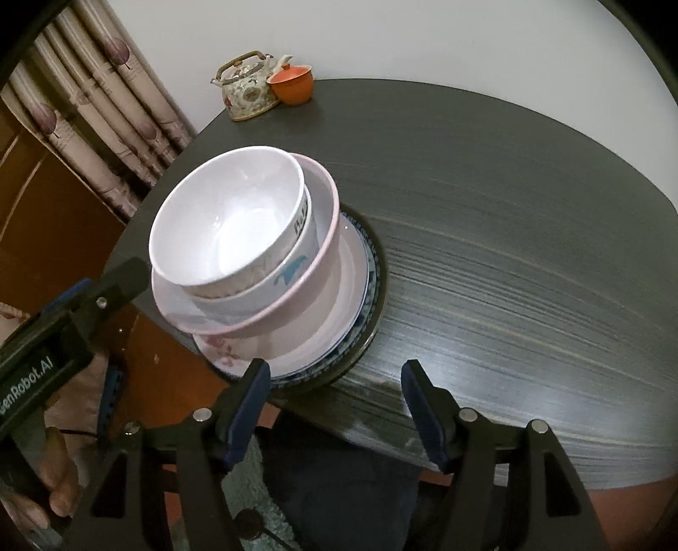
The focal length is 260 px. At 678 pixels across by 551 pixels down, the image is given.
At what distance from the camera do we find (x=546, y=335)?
0.16 m

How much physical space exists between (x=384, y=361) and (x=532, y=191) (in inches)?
9.64

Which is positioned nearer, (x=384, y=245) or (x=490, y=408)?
(x=490, y=408)

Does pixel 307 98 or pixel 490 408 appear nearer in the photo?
pixel 490 408

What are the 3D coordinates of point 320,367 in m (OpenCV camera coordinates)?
(-0.012, 0.051, 0.169)

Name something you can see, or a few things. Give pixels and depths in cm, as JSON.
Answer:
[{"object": "table", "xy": [509, 211], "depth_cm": 21.3}, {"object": "blue-patterned plate", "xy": [374, 270], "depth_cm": 19.1}, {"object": "flowered plate", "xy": [335, 313], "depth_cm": 19.1}]

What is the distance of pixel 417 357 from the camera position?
0.18m

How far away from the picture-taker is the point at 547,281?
0.18 m

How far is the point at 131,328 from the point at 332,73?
133.3cm

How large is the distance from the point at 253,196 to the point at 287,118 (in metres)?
0.31

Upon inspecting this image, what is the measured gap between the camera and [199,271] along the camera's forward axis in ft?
0.51

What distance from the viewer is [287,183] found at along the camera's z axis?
152 mm

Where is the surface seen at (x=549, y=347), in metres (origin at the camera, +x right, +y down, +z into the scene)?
(0.166, 0.045, 0.154)

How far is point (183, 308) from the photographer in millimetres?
143

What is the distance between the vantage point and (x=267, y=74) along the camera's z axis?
35.6 cm

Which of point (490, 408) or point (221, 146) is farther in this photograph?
point (221, 146)

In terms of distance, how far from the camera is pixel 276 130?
0.36 meters

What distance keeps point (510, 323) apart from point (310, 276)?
0.517ft
